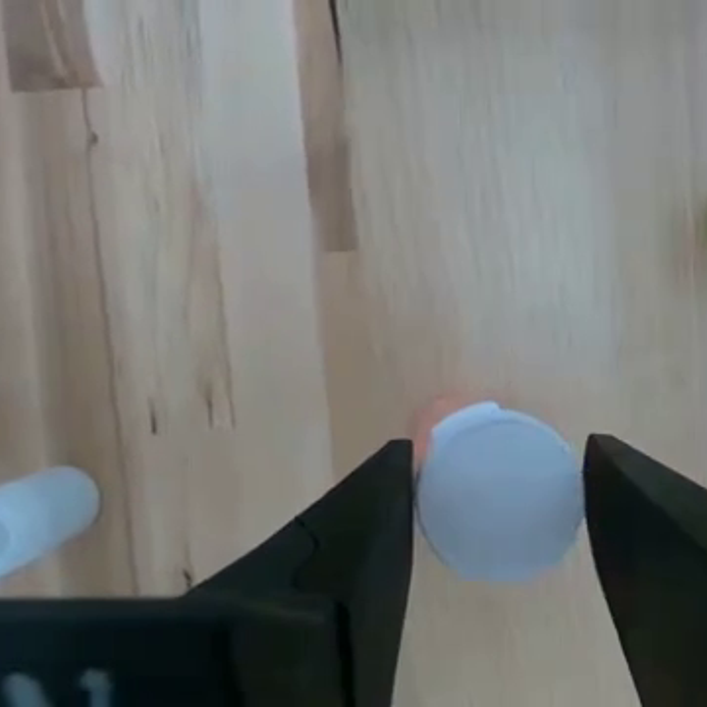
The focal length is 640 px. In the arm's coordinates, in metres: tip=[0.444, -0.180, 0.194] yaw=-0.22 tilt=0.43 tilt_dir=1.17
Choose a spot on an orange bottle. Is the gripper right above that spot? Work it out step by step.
Orange bottle: pixel (493, 489)
Where the gripper would land: (501, 466)
Error right in the picture ≈ -0.003 m
Error up in the picture ≈ -0.003 m
Picture right, in the arm's axes = (cos(yaw), sin(yaw)) = (cos(-0.22), sin(-0.22)) = (0.976, -0.218)
Picture up, in the arm's axes = (-sin(yaw), cos(yaw)) = (0.218, 0.976)
Move = error right × picture right + error up × picture up = -0.003 × (0.976, -0.218) + (-0.003) × (0.218, 0.976) = (-0.004, -0.002) m
Goal = tip + move = (0.444, -0.180) + (-0.004, -0.002) = (0.440, -0.182) m
Length of the move = √((-0.004)² + (-0.002)²) = 0.004 m
Lined up (within 0.02 m)? 0.004 < 0.02, so yes
